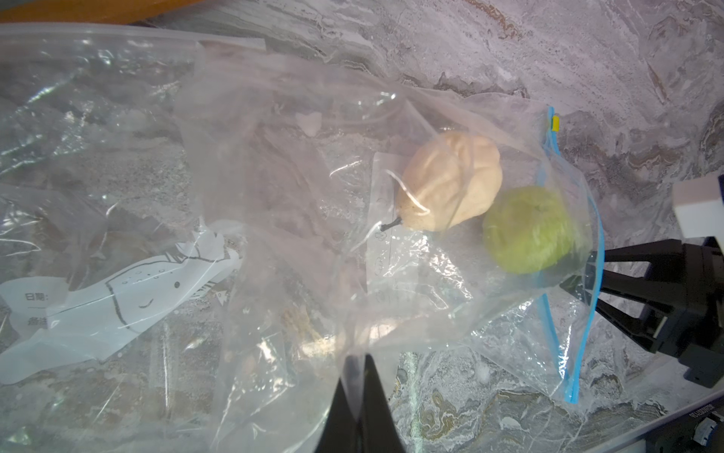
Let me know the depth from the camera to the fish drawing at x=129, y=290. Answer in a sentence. Its depth is about 7.1 inches.
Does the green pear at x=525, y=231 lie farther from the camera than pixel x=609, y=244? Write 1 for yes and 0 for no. 0
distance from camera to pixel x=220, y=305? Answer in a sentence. Pixel x=220, y=305 sits about 8.1 inches away.
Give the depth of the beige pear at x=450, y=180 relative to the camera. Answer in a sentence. Its depth is about 7.5 inches.
